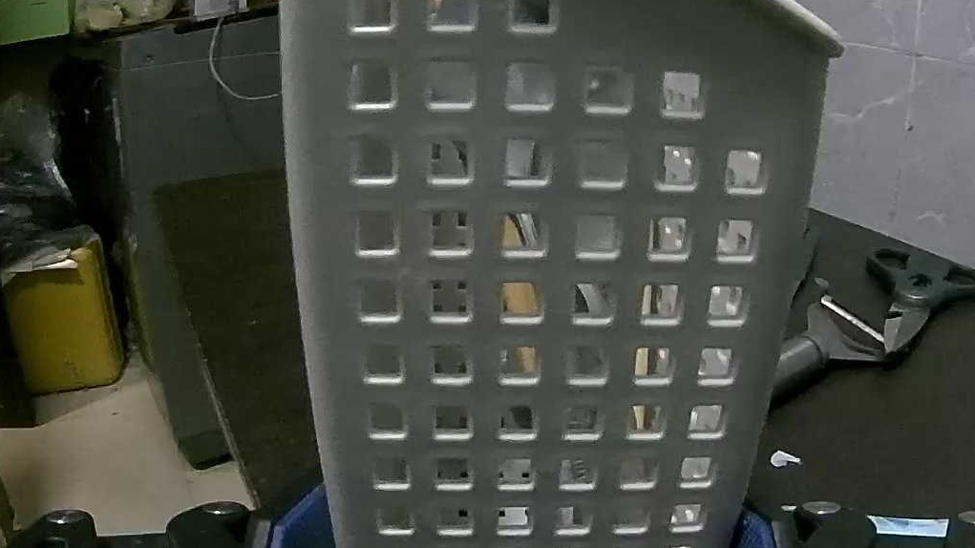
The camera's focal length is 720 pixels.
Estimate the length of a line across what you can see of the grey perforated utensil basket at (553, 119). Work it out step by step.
Physical size: about 6.7 cm
Edges: (292, 224), (806, 203)
Apparent size = sqrt((806 - 292)^2 + (224 - 203)^2) = 514 px
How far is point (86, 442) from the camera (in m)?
1.345
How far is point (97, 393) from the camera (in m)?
1.515
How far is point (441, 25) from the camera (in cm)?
7.9
